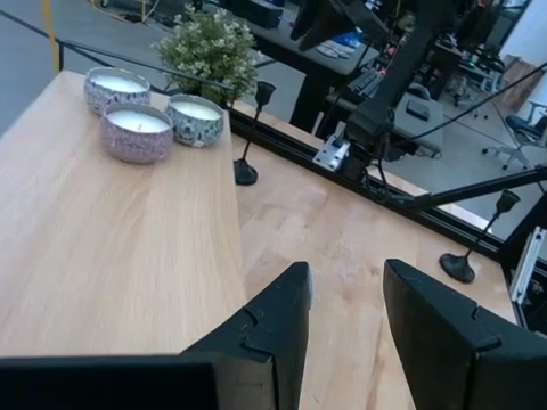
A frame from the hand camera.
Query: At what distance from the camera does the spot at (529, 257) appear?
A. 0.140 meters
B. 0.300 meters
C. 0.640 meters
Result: C.
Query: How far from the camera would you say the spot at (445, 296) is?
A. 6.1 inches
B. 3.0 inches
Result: B.
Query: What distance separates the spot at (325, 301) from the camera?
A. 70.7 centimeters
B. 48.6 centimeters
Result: B.
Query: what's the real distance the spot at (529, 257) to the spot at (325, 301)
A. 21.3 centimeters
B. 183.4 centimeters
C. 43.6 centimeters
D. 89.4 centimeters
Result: C.
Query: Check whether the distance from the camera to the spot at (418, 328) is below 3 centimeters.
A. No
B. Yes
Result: A.
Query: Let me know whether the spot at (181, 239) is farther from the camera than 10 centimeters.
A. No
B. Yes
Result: B.
